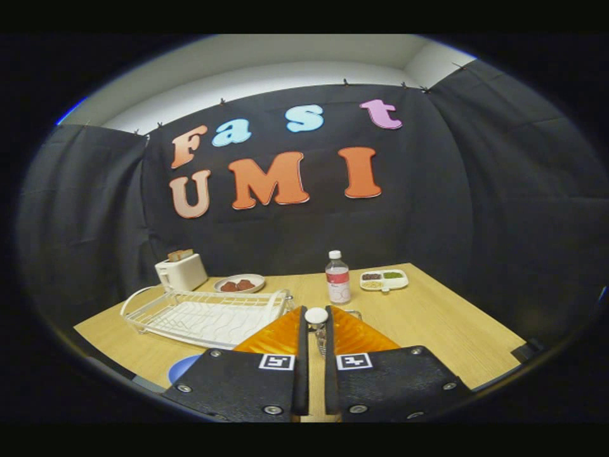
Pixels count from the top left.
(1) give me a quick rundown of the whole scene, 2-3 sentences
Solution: A gripper with orange fingers and black-and-white markers is reaching over a light wooden table, with something white-topped between its fingertips. On the table are a white toaster with bread in it, a white wire rack, a plate of brown food, a bottle with pink contents or label, and a divided tray of food. Black curtains hang behind, with colorful letters spelling "Fast UMI".
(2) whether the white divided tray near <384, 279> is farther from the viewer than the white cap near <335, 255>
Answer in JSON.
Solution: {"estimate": true}
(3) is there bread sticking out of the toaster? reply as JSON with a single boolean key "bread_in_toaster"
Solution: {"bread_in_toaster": true}
